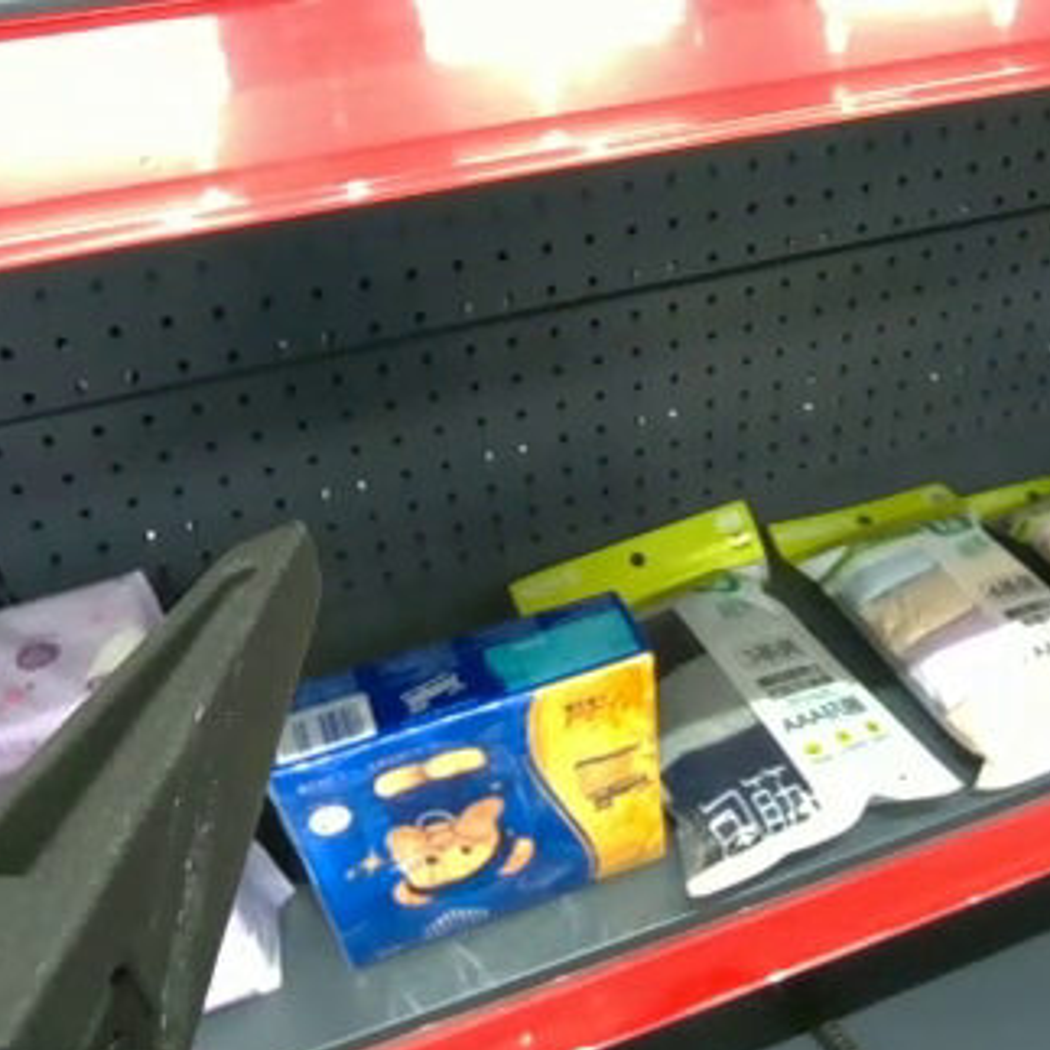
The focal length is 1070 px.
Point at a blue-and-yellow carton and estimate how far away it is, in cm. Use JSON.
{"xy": [459, 798], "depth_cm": 44.7}
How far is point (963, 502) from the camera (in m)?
0.728
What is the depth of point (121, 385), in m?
0.514
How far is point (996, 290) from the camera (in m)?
0.674
